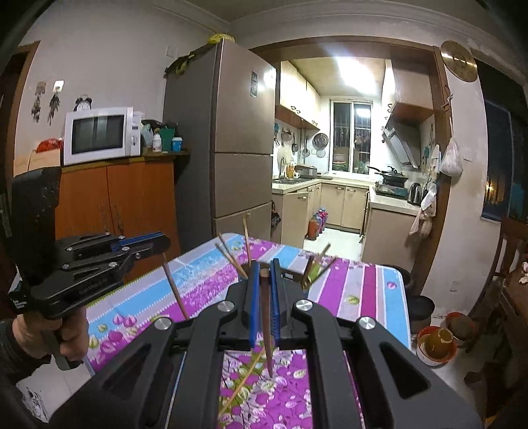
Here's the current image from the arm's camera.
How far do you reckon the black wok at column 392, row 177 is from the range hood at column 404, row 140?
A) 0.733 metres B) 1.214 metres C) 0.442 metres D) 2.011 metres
C) 0.442 metres

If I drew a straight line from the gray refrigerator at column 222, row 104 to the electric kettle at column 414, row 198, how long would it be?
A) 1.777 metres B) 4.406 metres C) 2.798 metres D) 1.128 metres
A) 1.777 metres

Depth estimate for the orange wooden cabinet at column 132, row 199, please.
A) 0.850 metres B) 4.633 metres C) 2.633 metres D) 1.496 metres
A) 0.850 metres

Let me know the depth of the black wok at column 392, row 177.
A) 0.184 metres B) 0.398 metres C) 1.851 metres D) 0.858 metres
C) 1.851 metres

